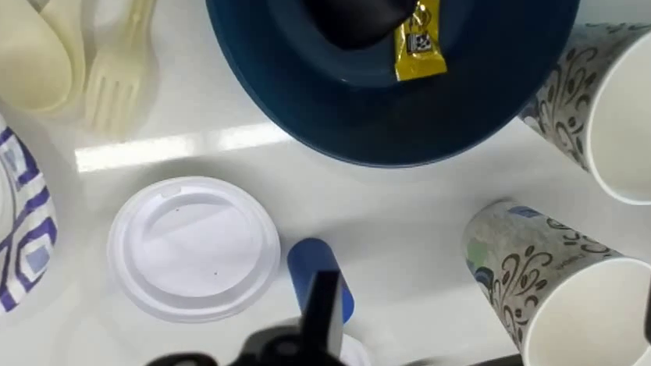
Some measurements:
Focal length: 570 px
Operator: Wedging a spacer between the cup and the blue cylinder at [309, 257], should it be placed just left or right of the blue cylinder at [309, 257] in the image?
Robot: right
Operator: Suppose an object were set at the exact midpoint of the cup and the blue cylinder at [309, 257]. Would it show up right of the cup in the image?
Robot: no
